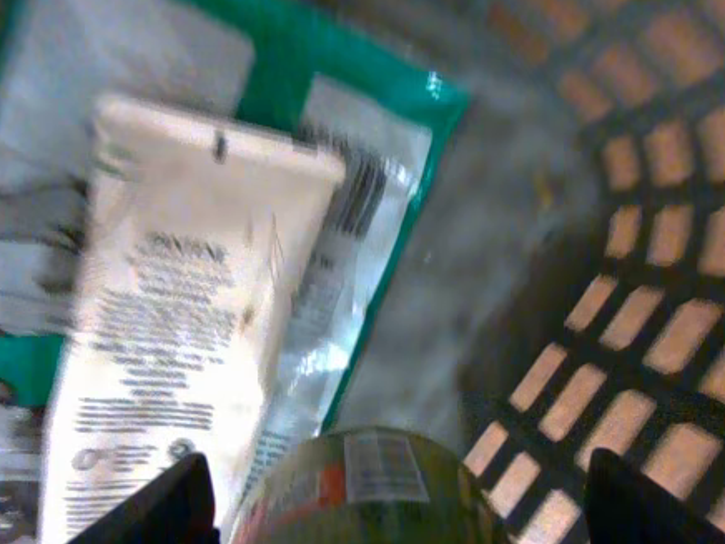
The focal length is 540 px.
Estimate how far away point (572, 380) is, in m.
0.185
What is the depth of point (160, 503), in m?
0.075
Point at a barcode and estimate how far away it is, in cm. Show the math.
Position in the image: (383, 476)
Opposite edges: (346, 467), (416, 467)
Size in the image = 416 − 346 = 70 px
True size ≈ 1.4 cm
Depth = focal length × true size / size in the image = 540 × 1.4 / 70 = 10.8 cm
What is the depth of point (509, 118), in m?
0.205
